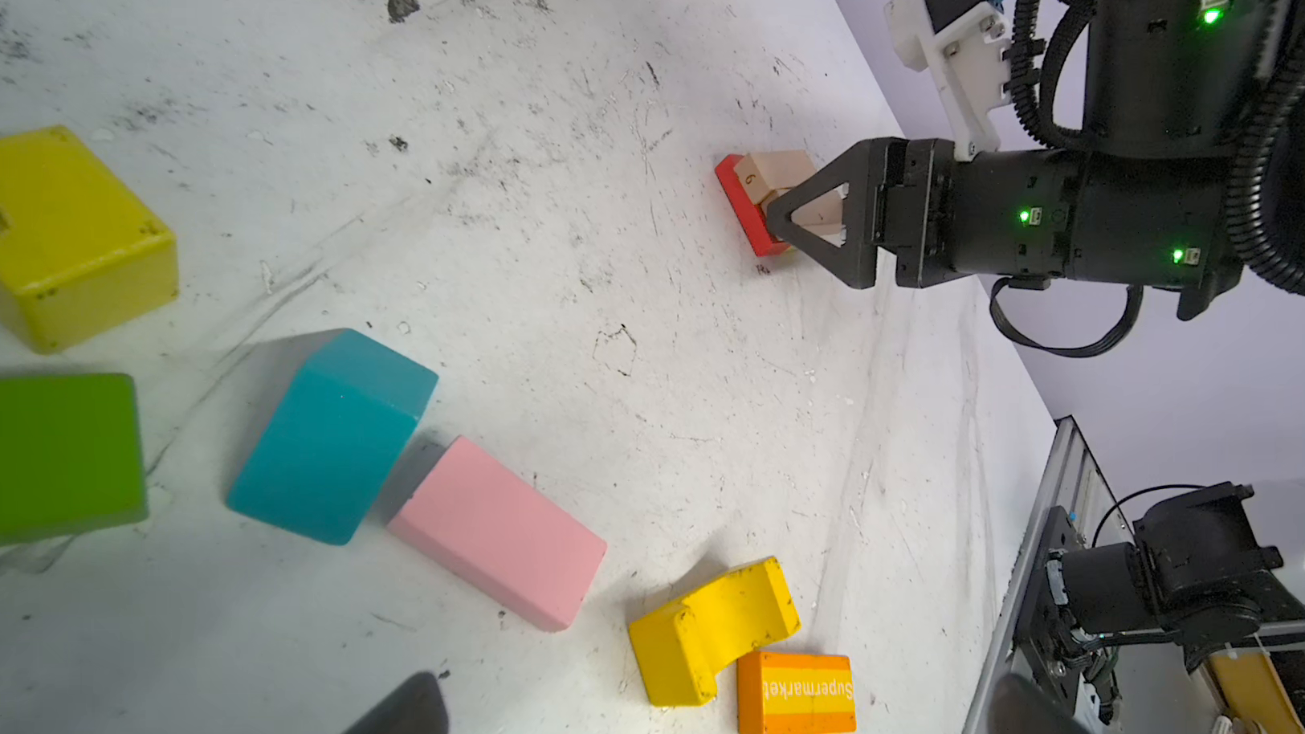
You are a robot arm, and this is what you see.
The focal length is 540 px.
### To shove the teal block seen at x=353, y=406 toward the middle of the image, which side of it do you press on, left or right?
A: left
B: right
A

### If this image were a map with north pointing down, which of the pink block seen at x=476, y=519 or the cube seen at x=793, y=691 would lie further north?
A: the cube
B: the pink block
A

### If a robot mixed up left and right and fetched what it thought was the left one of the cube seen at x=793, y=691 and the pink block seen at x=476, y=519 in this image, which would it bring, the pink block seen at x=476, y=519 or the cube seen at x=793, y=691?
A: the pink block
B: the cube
B

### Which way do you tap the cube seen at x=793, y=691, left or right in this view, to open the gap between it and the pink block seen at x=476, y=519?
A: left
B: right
B

